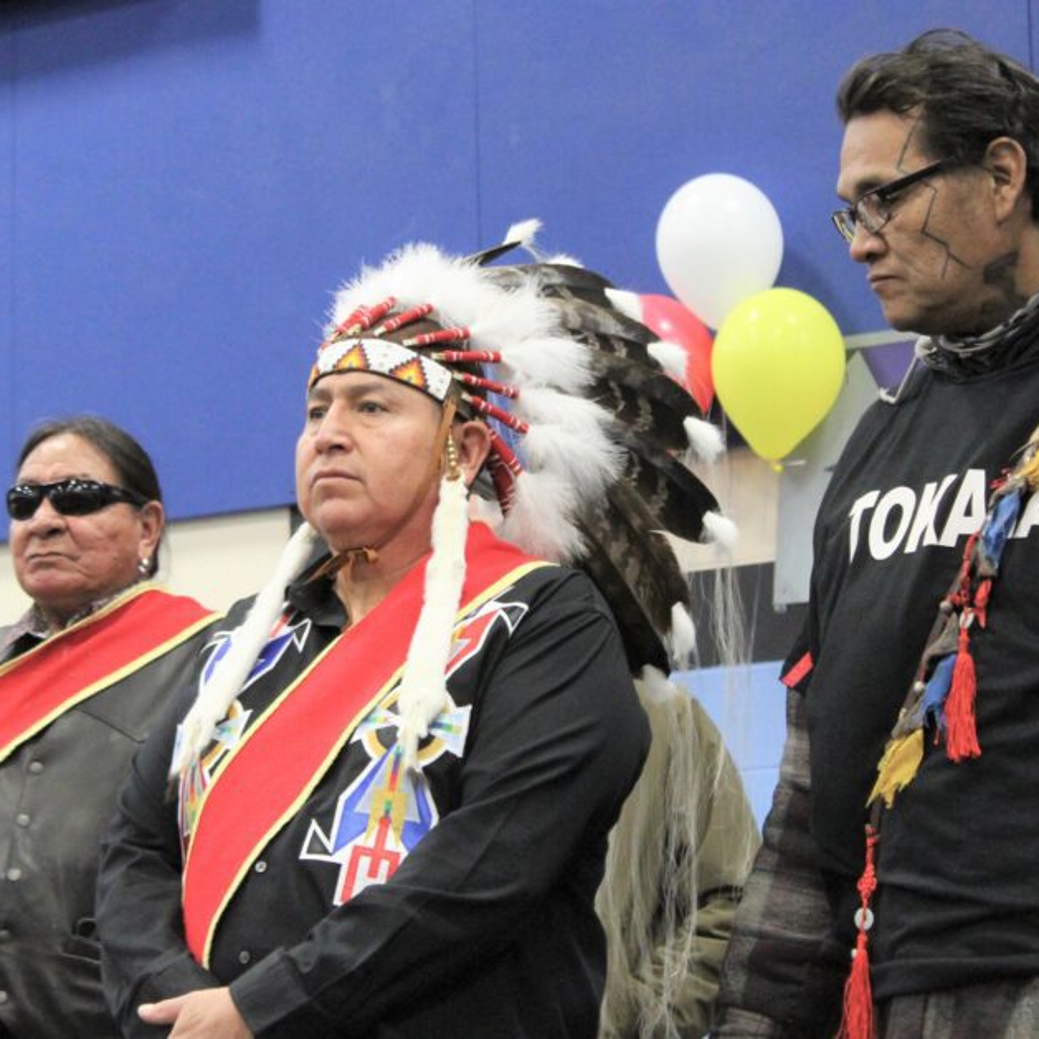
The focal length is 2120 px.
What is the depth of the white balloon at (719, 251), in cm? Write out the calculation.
Opposite edges: (683, 183), (766, 290)
Actual span ~ 27.0 cm
Span in the image = sqrt((766 - 683)**2 + (290 - 183)**2) = 135 px
Distance from the camera = focal length * actual span / span in the image = 2120 * 27.0 / 135 = 424.0 cm
